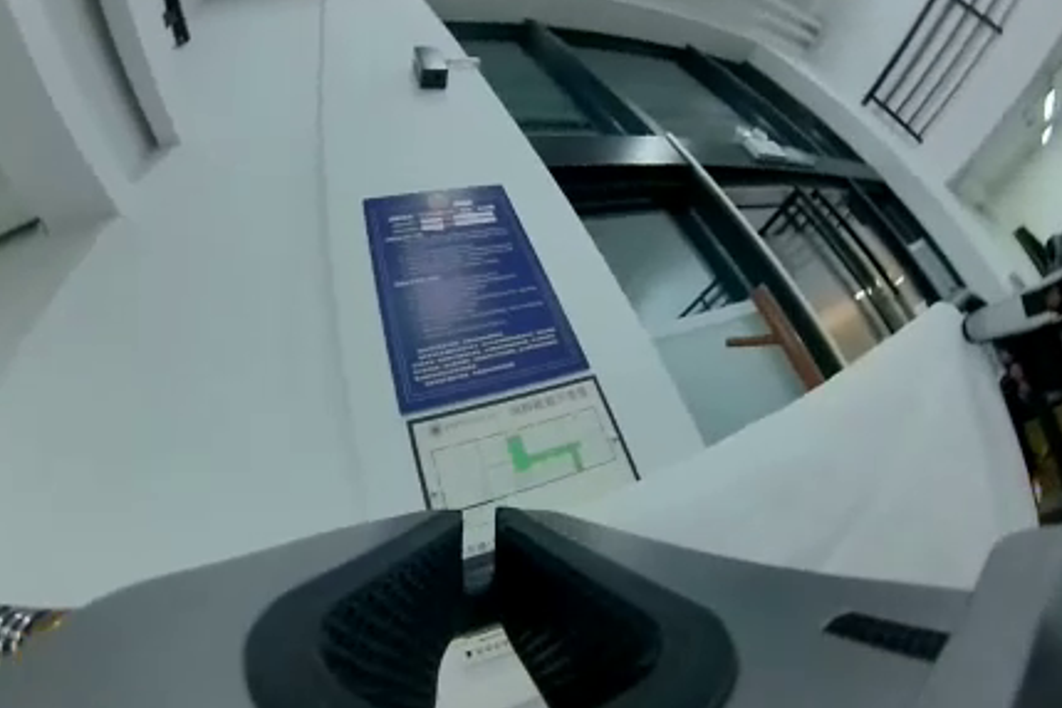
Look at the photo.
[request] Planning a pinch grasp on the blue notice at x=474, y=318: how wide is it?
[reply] Best guess: 11.3 in.
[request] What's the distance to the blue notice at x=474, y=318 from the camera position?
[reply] 24.0 in.
